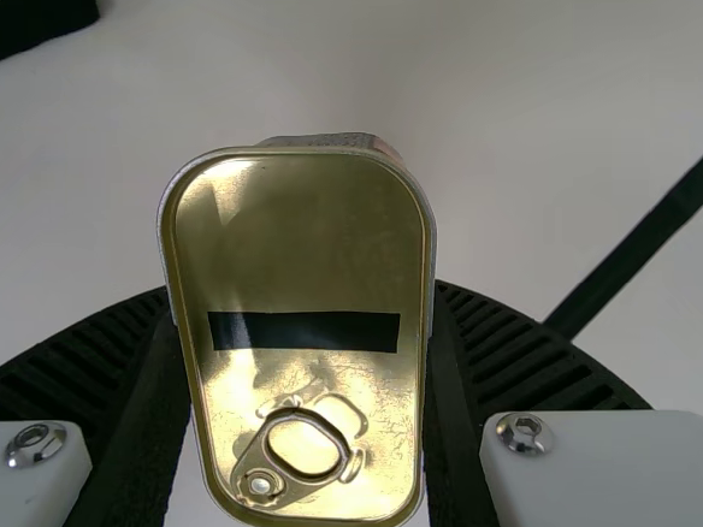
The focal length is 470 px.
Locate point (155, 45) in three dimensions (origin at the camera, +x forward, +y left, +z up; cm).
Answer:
(22.9, 9.6, 10.7)

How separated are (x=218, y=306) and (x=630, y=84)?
23.4 cm

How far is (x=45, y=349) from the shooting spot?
3.35 inches

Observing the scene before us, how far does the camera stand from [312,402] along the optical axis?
10.3cm

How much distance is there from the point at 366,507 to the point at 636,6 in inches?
9.92

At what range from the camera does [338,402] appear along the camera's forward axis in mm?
102

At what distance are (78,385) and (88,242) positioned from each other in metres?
0.194

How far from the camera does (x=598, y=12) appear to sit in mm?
227

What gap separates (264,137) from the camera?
237mm

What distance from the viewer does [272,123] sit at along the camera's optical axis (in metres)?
0.236

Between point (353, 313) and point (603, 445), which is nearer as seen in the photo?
point (603, 445)

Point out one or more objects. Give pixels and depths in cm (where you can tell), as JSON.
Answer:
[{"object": "pull ring", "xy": [293, 455]}, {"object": "dark strip", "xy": [302, 330], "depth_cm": 9.9}]

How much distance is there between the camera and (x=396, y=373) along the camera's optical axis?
0.100 m

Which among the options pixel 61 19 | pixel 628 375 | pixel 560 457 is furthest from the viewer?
pixel 628 375

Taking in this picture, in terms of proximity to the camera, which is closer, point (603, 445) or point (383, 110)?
point (603, 445)

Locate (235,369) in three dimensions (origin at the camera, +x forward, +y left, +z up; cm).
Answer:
(10.2, 2.5, -2.3)

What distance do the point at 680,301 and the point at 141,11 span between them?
0.314 metres

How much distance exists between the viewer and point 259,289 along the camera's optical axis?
3.81 inches
